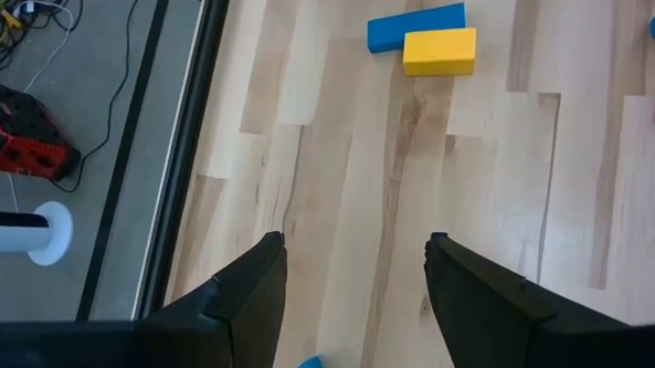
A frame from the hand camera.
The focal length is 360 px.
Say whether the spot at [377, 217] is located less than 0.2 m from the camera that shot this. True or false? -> false
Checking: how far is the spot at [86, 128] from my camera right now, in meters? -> Close to 1.722 m.
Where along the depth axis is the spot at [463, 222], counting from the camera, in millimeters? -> Somewhere near 311 mm.
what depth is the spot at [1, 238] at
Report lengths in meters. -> About 1.476 m from the camera.
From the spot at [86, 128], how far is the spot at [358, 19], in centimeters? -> That's roughly 181.3 cm.
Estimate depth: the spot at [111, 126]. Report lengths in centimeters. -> Somewhere near 167.3 cm.
